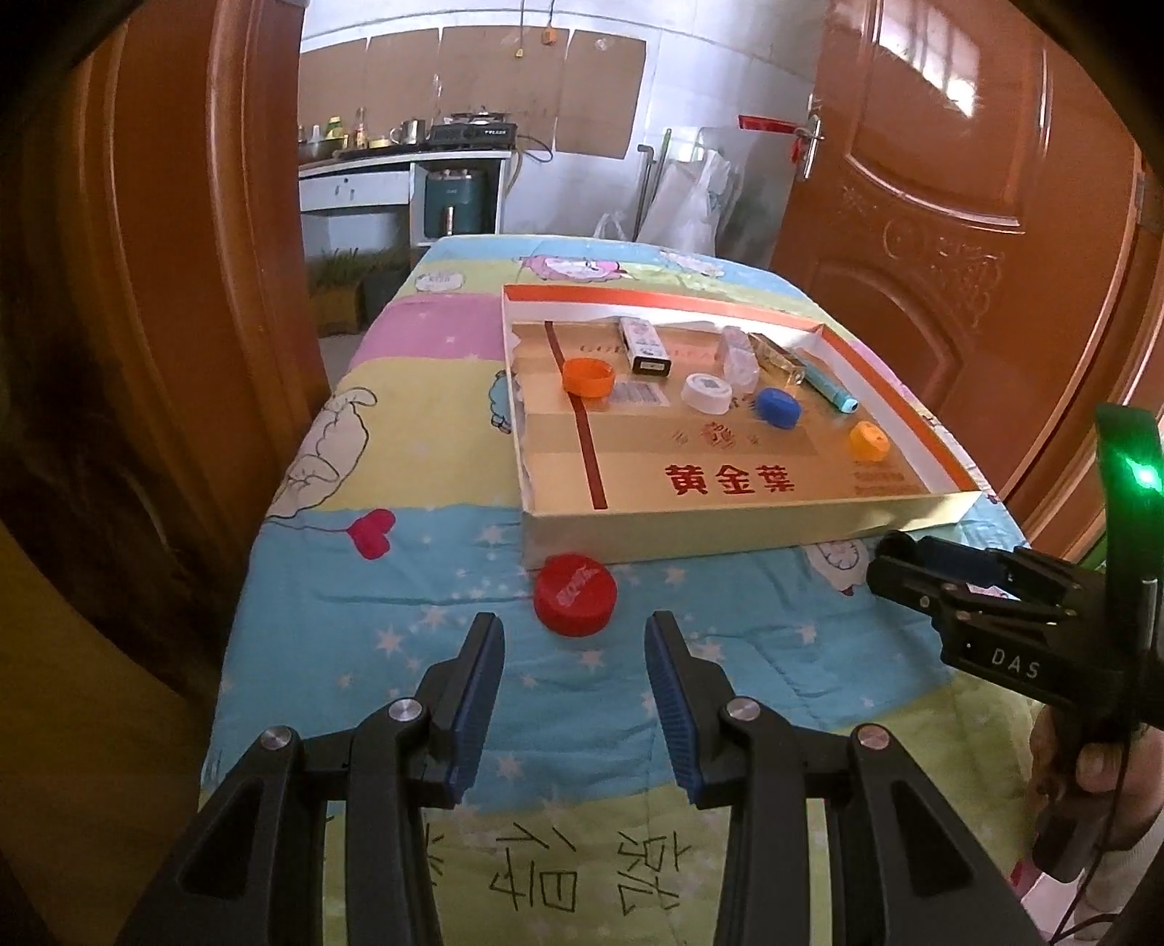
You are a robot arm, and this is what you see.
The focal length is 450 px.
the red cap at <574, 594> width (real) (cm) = 3.0
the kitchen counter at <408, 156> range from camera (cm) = 107.8
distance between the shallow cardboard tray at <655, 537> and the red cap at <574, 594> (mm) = 39
